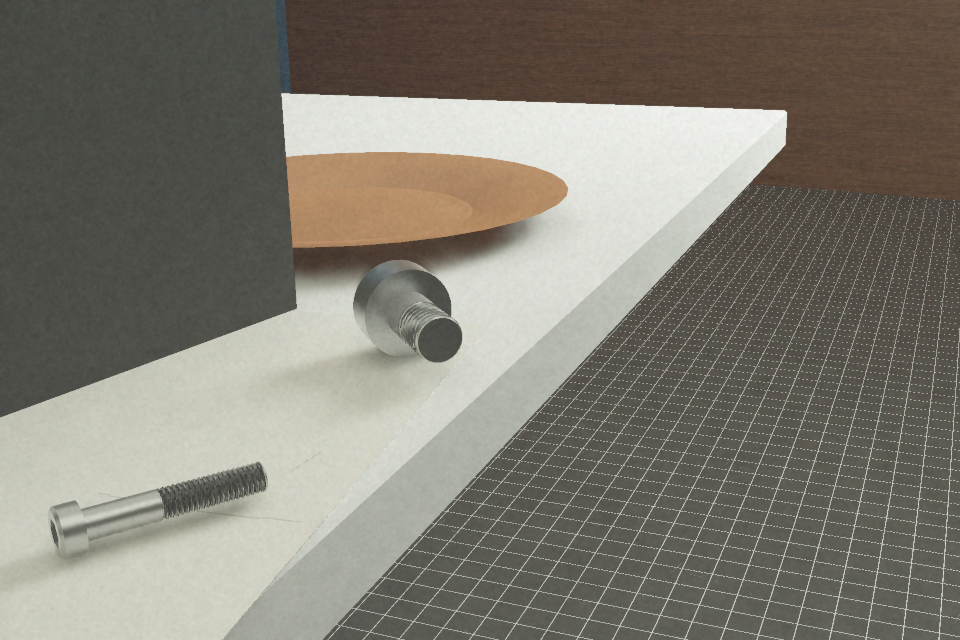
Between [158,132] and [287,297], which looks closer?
[158,132]

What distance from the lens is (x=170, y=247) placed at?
389 mm

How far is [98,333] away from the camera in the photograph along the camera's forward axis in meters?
0.371

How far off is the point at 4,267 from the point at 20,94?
0.050 m

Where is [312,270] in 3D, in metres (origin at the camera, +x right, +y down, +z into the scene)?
(-0.072, -0.021, 0.498)

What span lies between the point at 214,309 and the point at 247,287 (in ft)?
0.055

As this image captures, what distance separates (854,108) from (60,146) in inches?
134.07

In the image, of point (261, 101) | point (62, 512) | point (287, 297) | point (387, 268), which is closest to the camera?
point (62, 512)

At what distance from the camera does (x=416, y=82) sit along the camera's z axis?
4162 mm

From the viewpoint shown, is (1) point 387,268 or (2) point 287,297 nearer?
(1) point 387,268

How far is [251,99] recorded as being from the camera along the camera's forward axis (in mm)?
408

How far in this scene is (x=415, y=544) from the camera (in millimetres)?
1523

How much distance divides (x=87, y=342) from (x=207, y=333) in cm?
5.0

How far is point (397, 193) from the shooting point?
2.056 ft

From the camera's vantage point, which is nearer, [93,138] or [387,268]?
[93,138]

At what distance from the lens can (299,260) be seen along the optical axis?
514 millimetres

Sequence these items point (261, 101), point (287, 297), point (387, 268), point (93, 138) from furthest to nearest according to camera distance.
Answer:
point (287, 297)
point (261, 101)
point (387, 268)
point (93, 138)

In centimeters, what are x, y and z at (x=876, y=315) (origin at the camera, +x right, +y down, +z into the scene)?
(81.7, -0.9, 239.4)

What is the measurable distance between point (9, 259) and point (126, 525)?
11.2cm

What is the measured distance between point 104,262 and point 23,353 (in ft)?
0.127

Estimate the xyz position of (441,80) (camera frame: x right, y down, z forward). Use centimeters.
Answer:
(-13.6, -84.7, 411.1)

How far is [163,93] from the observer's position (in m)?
0.377

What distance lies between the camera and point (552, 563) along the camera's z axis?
1470 mm
